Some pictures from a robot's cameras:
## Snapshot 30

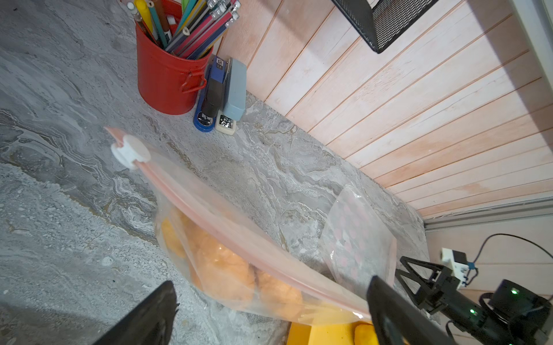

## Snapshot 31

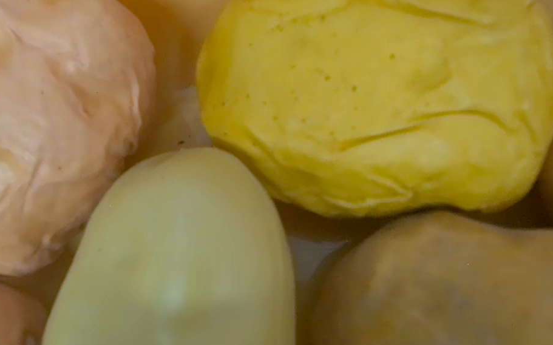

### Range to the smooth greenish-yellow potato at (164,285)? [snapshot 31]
I'd say 3.0 inches.

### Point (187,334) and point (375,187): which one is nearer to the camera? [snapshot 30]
Point (187,334) is in front.

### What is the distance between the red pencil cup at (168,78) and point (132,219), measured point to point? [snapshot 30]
That's roughly 7.2 inches.

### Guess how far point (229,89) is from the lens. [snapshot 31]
Maybe 4.0 inches.

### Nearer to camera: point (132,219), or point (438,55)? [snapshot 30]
point (132,219)

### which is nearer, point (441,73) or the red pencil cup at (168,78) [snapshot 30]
The red pencil cup at (168,78) is the nearer one.

